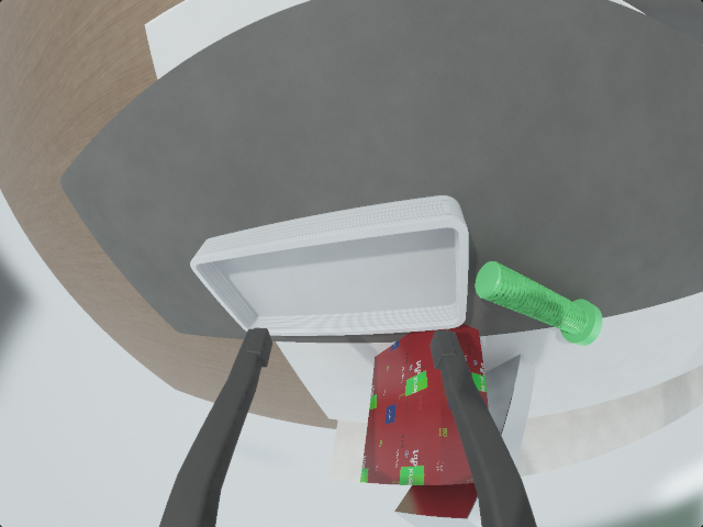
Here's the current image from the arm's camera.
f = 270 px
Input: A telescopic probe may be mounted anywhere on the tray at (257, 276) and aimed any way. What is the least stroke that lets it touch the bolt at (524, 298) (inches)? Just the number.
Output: 0.2
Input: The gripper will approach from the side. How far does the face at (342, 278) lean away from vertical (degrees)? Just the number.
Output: 90
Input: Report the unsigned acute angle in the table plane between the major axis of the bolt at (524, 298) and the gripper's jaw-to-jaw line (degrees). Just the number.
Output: 20
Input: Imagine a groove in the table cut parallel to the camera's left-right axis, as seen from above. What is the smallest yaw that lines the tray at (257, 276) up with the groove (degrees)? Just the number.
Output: 16
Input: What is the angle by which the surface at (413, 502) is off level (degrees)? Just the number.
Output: 58
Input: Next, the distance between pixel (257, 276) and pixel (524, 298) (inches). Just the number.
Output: 6.1
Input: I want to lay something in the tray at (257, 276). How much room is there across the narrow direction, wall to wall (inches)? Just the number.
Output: 2.7
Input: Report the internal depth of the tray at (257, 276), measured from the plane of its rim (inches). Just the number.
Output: 0.6
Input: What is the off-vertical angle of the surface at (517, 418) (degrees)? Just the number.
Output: 0
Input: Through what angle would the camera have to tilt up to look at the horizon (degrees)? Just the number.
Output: 45
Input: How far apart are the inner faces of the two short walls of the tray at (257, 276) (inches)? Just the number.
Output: 5.6
